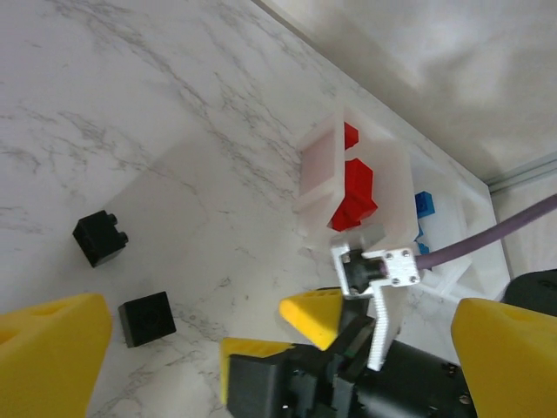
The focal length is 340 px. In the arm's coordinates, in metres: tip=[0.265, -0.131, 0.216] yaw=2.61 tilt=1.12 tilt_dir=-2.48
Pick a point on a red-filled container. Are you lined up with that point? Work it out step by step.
Red-filled container: at (313, 170)
Going straight down, the gripper lands at: (106, 353)
Offset right in the image ~ 0.177 m
Offset up in the image ~ 0.210 m
Image right, in the arm's axes = (cos(yaw), sin(yaw)) = (cos(2.61), sin(2.61)) = (-0.862, 0.507)
Image up, in the arm's axes = (-sin(yaw), cos(yaw)) = (-0.507, -0.862)
Move = offset right * image right + offset up * image up = 0.177 * (-0.862, 0.507) + 0.210 * (-0.507, -0.862) = (-0.259, -0.091) m
Goal = tip + move = (0.265, -0.131) + (-0.259, -0.091) = (0.006, -0.222) m
Length of the move = sqrt((-0.259)**2 + (-0.091)**2) = 0.275 m
Lined up (within 0.02 m)? 0.275 >= 0.02, so no
